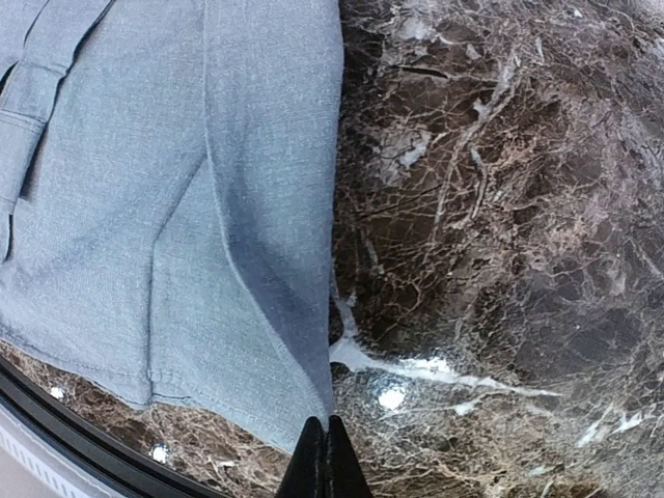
camera-to-point column 72, row 228 distance: 15 cm
point column 256, row 154 camera distance: 12 cm
point column 272, row 196 distance from lens: 12 cm
depth order point column 200, row 322 vs point column 323, row 47 - farther: point column 200, row 322
point column 561, row 314 z-depth: 12 cm
Euclidean distance point column 72, row 228 to point column 256, row 154: 11 cm
range point column 323, row 47 to point column 561, row 314: 14 cm
